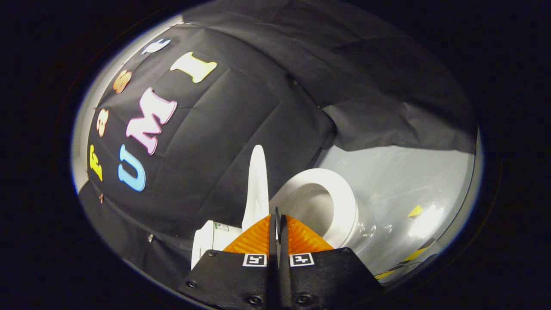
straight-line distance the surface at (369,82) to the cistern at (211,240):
1005 millimeters
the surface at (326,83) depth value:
634 millimeters
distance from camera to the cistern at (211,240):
394 millimeters
